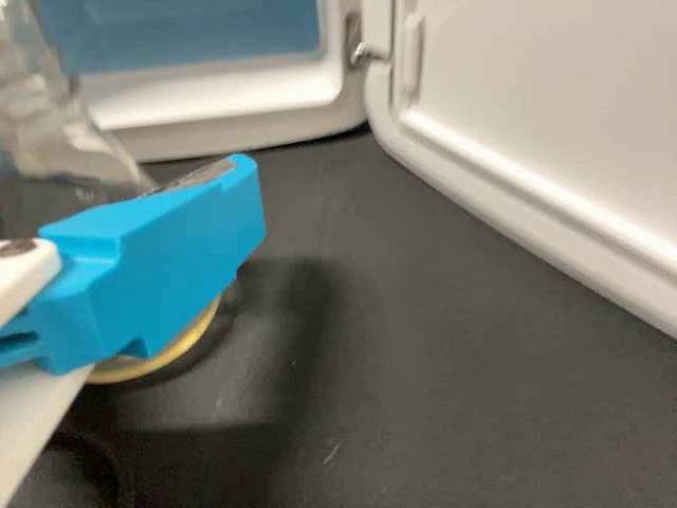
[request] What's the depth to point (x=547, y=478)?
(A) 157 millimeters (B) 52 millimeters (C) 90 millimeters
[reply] A
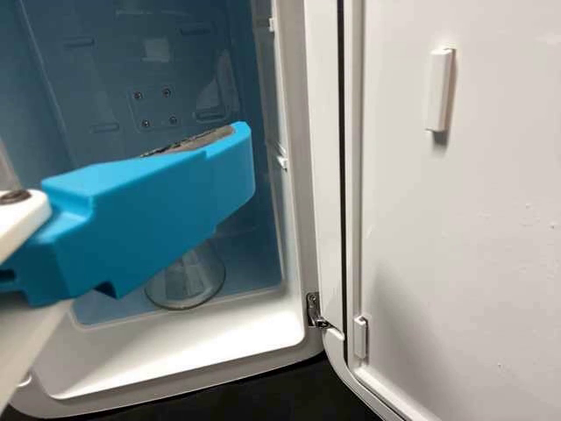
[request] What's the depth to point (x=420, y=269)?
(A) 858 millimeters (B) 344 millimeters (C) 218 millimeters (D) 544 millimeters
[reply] C
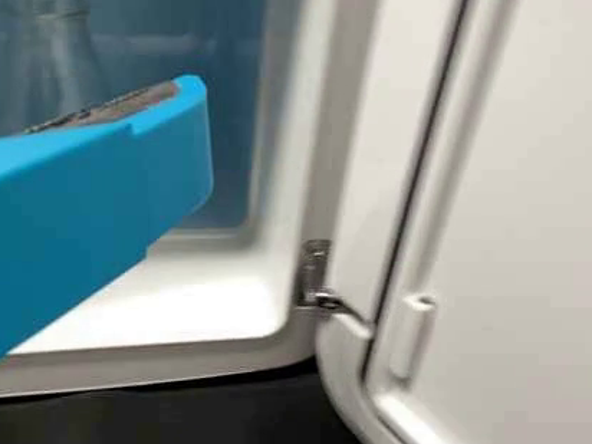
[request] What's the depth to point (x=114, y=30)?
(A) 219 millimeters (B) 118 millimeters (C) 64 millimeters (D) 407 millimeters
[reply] D
